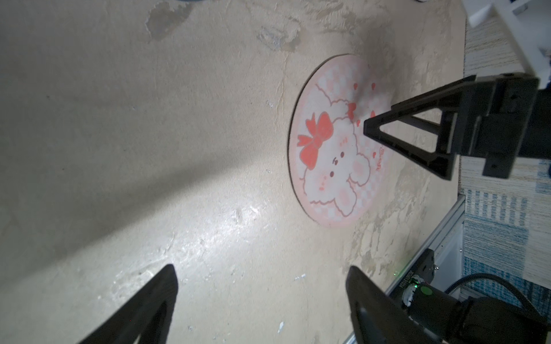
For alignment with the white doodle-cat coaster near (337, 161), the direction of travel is right.
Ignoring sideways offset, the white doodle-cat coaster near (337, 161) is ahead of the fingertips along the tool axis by 13 centimetres.
